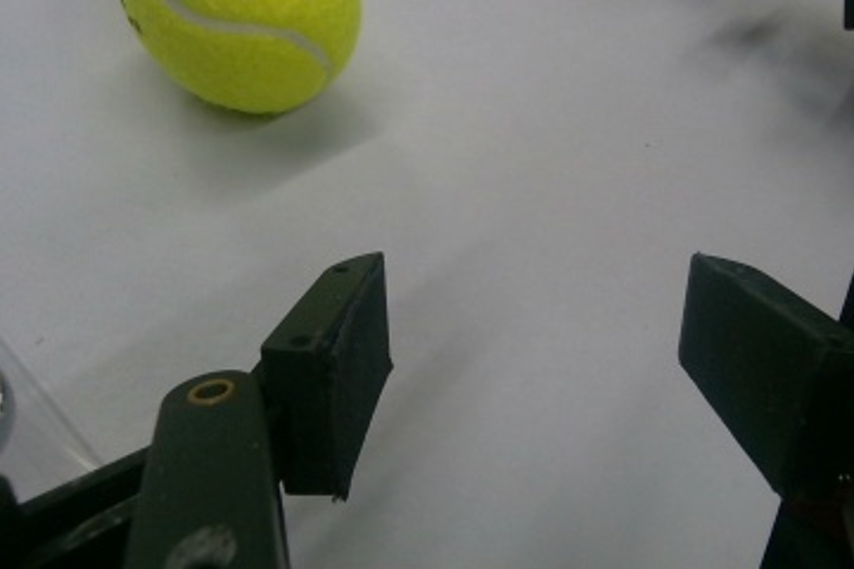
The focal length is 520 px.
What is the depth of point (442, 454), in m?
0.142
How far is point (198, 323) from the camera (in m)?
0.137
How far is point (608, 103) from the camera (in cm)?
24.8
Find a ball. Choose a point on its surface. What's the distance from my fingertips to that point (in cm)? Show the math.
Where the fingertips would meet: pixel (530, 293), depth ≈ 11.2 cm
Ball: pixel (247, 46), depth ≈ 13.5 cm
Forward = object depth - fingertip depth = 13.5 - 11.2 = 2.3 cm
Right of the fingertips ≈ -7.2 cm
Down from the fingertips ≈ -6.5 cm
Distance = √(forward² + right² + down²) = √(2.3² + (-7.2)² + (-6.5)²) = 10.0 cm
